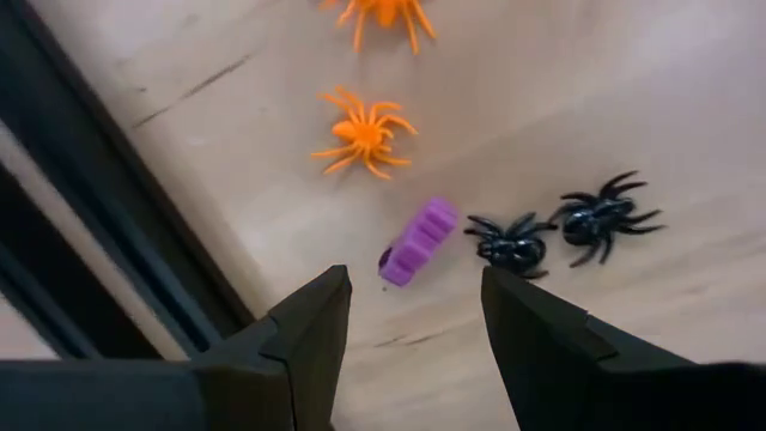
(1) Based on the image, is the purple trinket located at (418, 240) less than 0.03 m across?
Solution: Yep
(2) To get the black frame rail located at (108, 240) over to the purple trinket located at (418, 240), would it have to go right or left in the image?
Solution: Right
